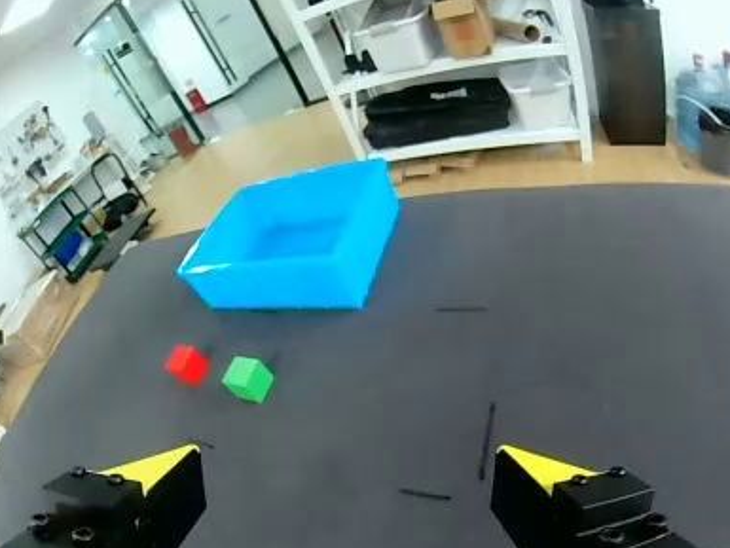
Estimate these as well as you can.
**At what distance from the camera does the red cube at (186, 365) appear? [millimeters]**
389 millimeters

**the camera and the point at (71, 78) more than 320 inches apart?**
No

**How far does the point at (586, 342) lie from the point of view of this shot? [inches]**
10.8 inches

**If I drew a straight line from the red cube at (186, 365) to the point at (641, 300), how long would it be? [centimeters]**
44.1 centimeters

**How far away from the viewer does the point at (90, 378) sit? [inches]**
19.4 inches

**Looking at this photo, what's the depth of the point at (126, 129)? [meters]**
3.957 meters

